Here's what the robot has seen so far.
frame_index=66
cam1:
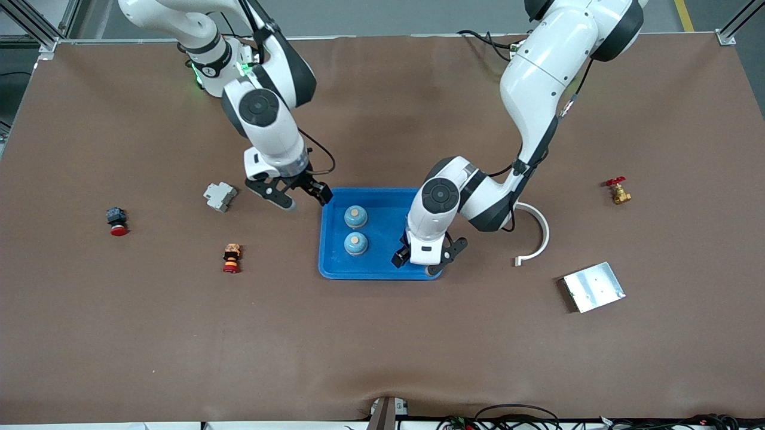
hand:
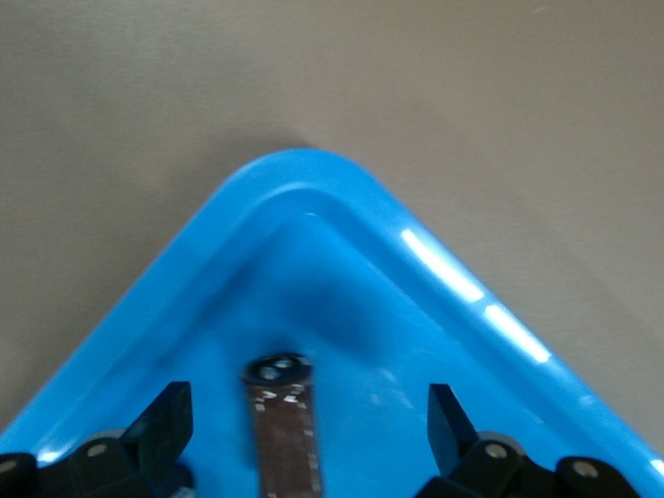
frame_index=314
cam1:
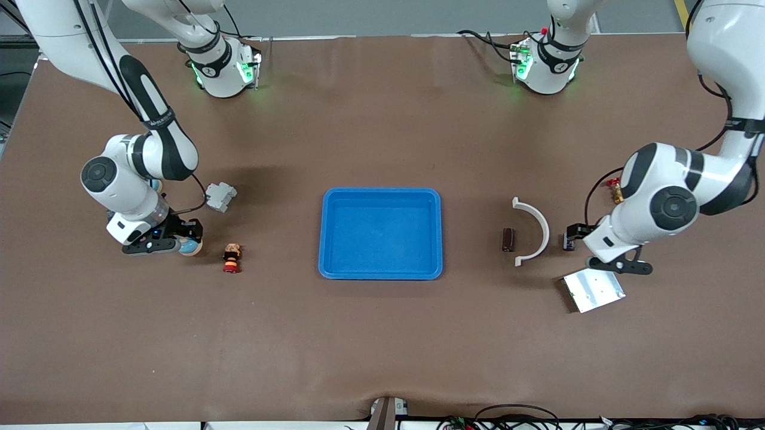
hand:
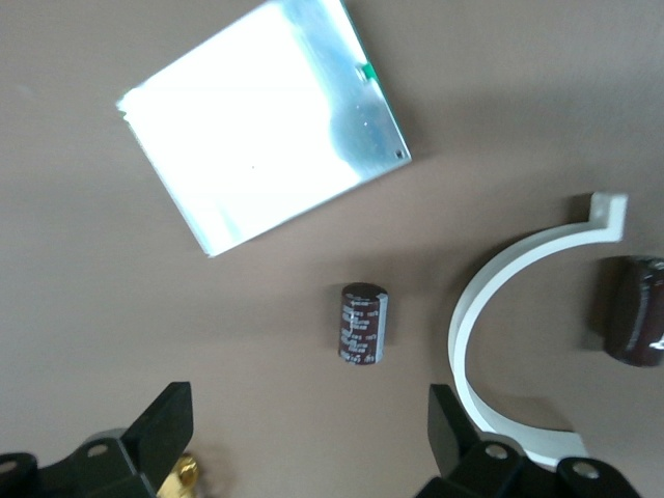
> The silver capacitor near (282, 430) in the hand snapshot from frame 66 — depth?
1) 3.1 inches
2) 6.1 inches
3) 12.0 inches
2
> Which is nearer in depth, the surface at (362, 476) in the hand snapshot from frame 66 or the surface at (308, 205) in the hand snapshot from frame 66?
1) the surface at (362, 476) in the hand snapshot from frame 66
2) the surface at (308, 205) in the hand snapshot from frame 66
2
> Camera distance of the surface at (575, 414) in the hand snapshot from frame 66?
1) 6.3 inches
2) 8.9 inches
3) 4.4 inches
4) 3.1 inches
1
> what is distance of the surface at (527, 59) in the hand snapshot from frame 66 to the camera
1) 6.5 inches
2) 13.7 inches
1
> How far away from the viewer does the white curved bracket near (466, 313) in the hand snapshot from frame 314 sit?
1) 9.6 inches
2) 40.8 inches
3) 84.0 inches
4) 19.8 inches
1
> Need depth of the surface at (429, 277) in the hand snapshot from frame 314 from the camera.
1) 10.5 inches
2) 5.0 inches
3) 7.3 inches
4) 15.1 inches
1
